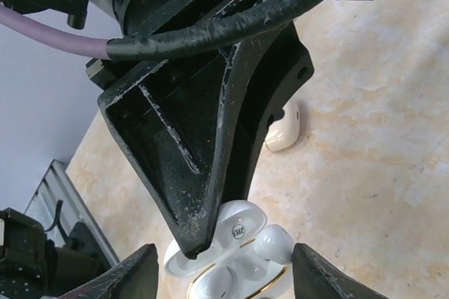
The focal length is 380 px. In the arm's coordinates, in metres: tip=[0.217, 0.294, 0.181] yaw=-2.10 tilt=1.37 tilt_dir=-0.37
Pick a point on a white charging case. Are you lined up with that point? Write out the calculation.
White charging case: at (261, 277)
Where the gripper would land if lowered vertically: (255, 262)
Gap right in the picture ≈ 0.000 m
Gap up in the picture ≈ -0.006 m
Picture right, in the arm's axes = (cos(yaw), sin(yaw)) = (cos(-2.10), sin(-2.10)) = (-0.505, -0.863)
Picture up, in the arm's axes = (-sin(yaw), cos(yaw)) = (0.863, -0.505)
Move = gap right × picture right + gap up × picture up = 0.000 × (-0.505, -0.863) + (-0.006) × (0.863, -0.505) = (-0.005, 0.003) m
New position = tip + move = (0.217, 0.294) + (-0.005, 0.003) = (0.212, 0.297) m
Distance to move = √((-0.005)² + 0.003²) = 0.006 m
Lined up (within 0.02 m)? 0.006 < 0.02, so yes
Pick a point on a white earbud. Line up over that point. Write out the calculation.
White earbud: at (274, 242)
Where the gripper would land if lowered vertically: (255, 262)
Gap right in the picture ≈ 0.012 m
Gap up in the picture ≈ 0.005 m
Picture right, in the arm's axes = (cos(yaw), sin(yaw)) = (cos(-2.10), sin(-2.10)) = (-0.505, -0.863)
Picture up, in the arm's axes = (-sin(yaw), cos(yaw)) = (0.863, -0.505)
Move = gap right × picture right + gap up × picture up = 0.012 × (-0.505, -0.863) + 0.005 × (0.863, -0.505) = (-0.002, -0.013) m
New position = tip + move = (0.217, 0.294) + (-0.002, -0.013) = (0.215, 0.281) m
Distance to move = √((-0.002)² + (-0.013)²) = 0.013 m
Already lined up (within 0.02 m)? 0.013 < 0.02, so yes
